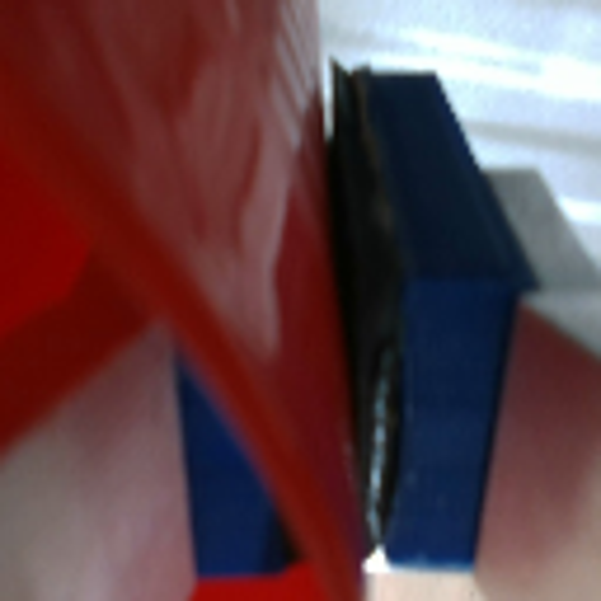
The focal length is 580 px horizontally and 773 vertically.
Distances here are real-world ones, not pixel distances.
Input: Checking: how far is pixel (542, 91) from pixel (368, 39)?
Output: 6.5 cm
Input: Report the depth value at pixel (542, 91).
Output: 20.9 cm
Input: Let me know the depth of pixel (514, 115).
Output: 21.1 cm
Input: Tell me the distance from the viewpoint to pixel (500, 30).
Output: 20.0 cm
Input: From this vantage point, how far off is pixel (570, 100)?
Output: 21.1 cm
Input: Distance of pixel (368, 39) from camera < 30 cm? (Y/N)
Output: Y
